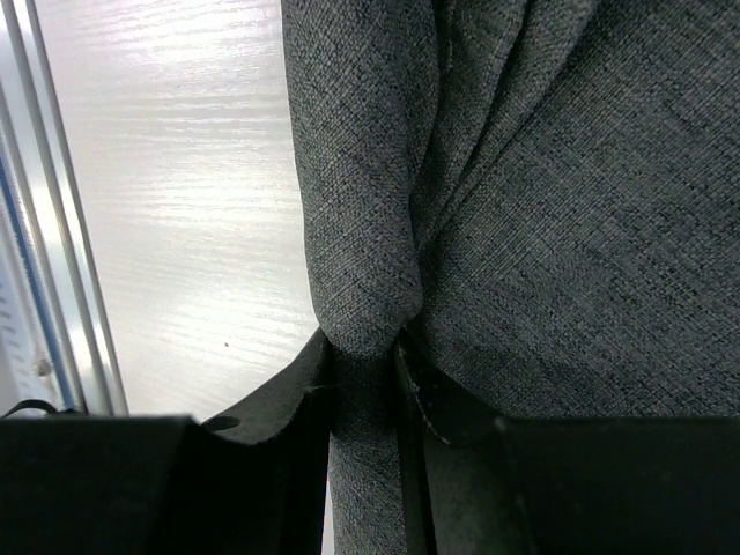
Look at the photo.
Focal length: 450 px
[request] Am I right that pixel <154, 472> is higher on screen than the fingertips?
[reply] no
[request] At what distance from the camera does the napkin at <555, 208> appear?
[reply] approx. 11.5cm
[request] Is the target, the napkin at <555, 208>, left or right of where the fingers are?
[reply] right
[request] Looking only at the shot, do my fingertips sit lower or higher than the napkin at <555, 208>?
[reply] lower
